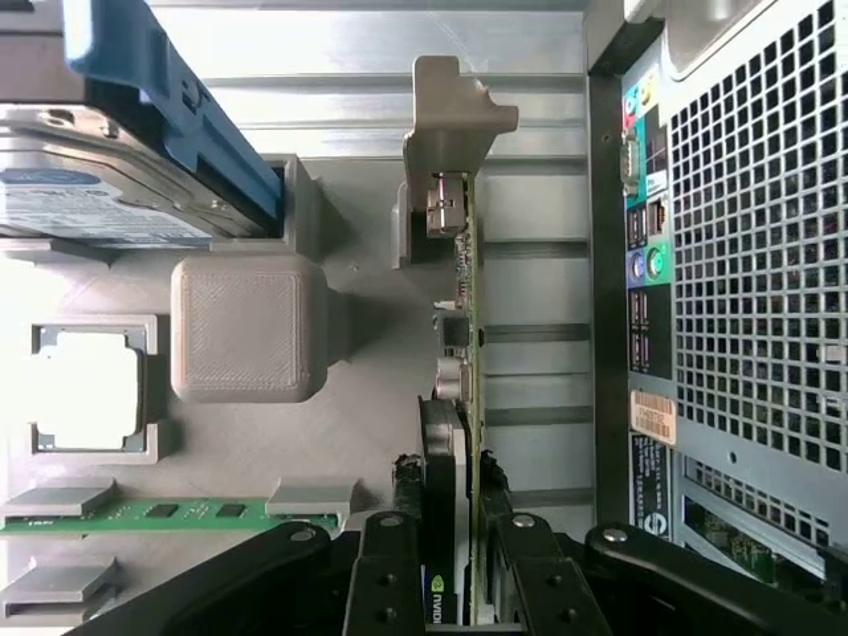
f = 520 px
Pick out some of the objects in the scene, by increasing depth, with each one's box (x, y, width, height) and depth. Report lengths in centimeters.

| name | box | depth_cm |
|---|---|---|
| gray plastic block | [171, 253, 162, 150] | 10.1 |
| hard drive | [0, 0, 284, 249] | 10.1 |
| gray plastic block | [0, 238, 114, 27] | 20.0 |
| gray plastic block | [0, 556, 118, 71] | 21.2 |
| gray plastic block | [276, 155, 47, 106] | 21.5 |
| gray plastic block | [0, 477, 115, 41] | 21.9 |
| green RAM module | [0, 498, 339, 37] | 22.1 |
| gray plastic block | [25, 420, 151, 46] | 22.5 |
| gray plastic block | [265, 477, 93, 50] | 22.5 |
| gray plastic block | [32, 314, 128, 42] | 22.7 |

